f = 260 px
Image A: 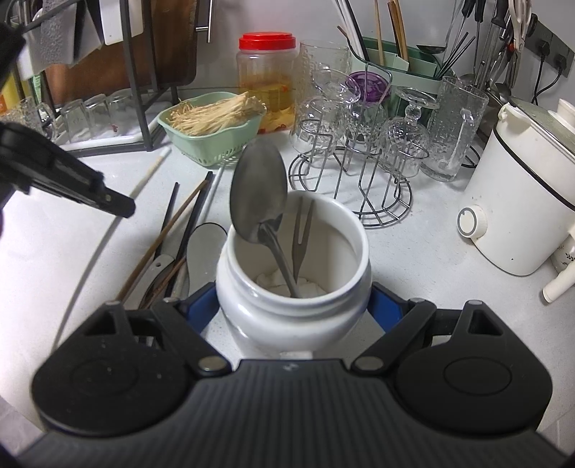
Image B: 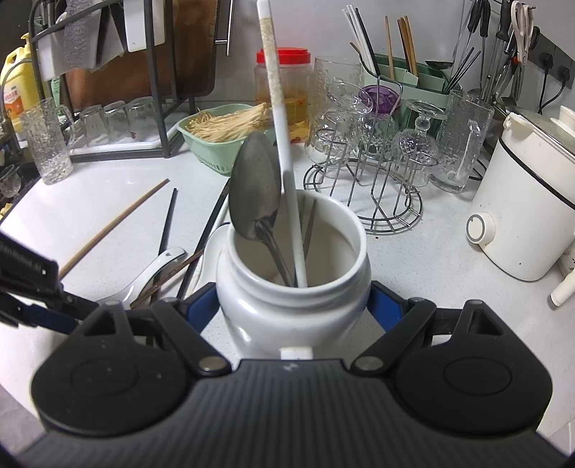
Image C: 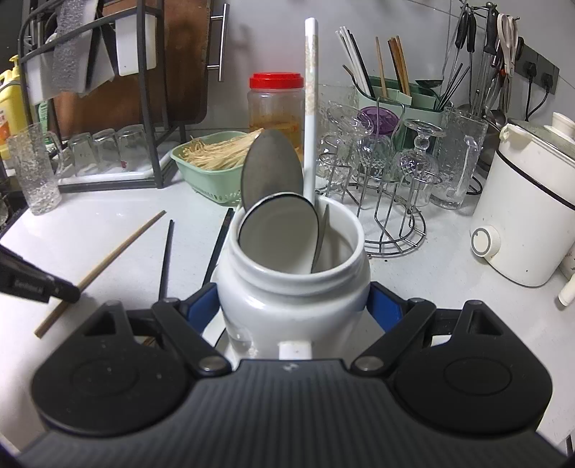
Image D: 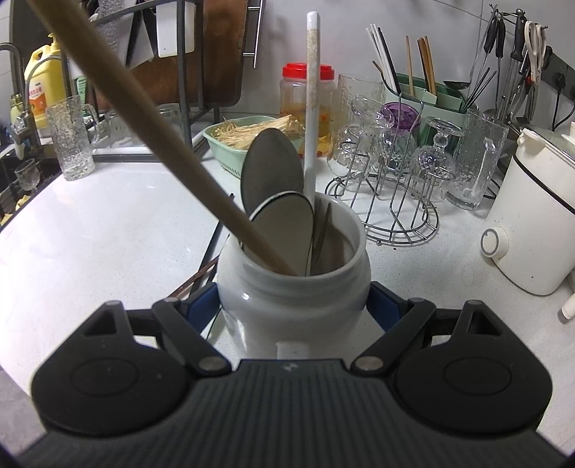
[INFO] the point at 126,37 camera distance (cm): 31
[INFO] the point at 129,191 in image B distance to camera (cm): 34
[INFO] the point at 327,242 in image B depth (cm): 14
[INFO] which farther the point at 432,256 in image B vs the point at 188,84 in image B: point at 188,84 in image B
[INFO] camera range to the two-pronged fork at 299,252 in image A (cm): 15
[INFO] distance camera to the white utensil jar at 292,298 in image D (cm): 10
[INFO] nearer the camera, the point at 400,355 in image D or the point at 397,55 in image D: point at 400,355 in image D
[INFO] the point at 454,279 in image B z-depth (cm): 25
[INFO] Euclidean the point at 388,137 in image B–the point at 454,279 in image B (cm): 20
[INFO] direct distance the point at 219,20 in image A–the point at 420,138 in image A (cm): 40
